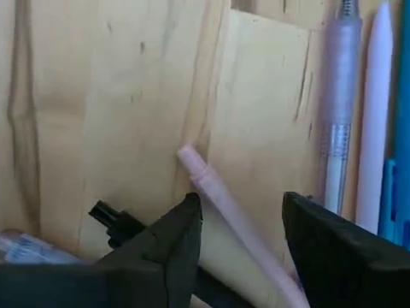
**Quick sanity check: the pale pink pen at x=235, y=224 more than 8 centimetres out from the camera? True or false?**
true

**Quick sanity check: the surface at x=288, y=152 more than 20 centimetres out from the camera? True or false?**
false

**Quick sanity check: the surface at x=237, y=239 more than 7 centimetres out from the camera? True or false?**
true

